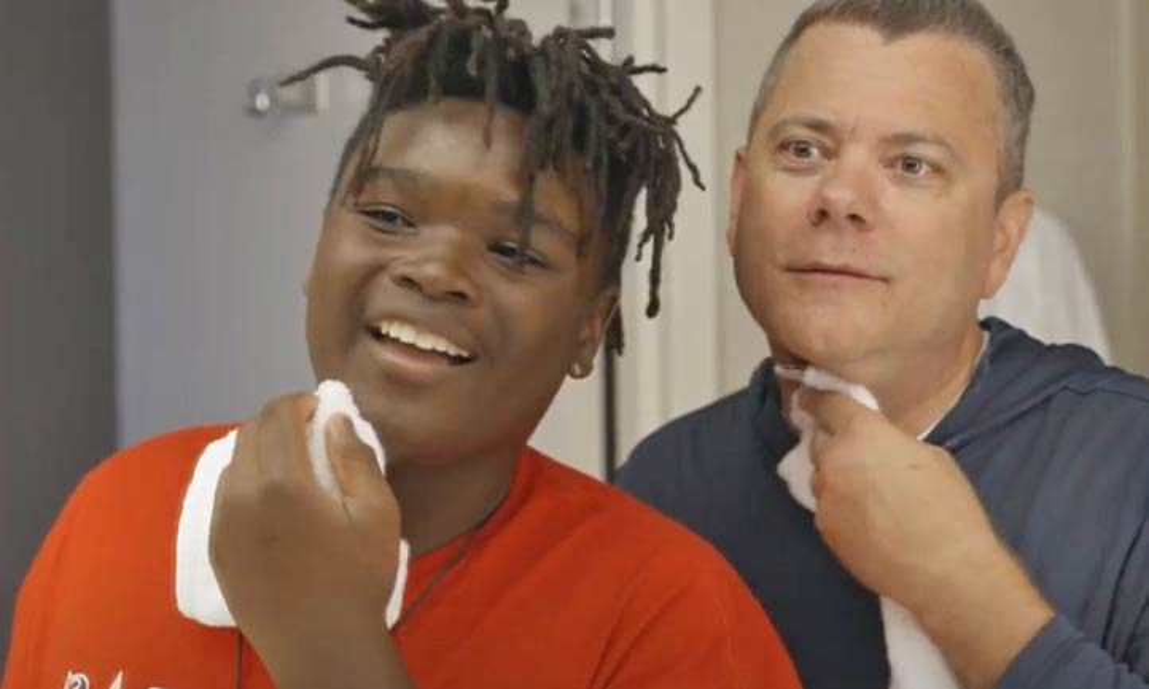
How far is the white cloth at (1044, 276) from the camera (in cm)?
149.4
